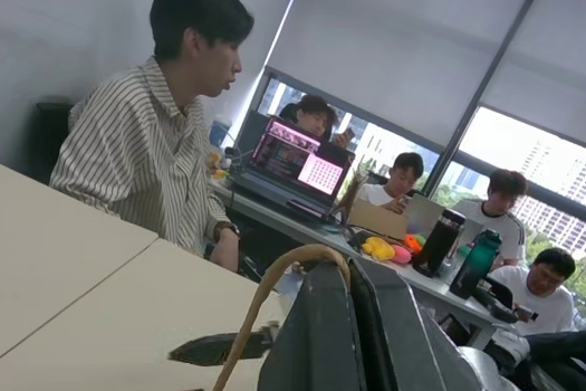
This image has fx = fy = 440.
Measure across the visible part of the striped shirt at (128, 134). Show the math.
Physical size: about 32.7 cm
Edges: (73, 109), (209, 172)
Size in pixels = sqrt((209 - 73)^2 + (172 - 109)^2) = 150 px
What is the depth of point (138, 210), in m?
0.91
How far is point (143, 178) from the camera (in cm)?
87.6
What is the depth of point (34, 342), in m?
0.36
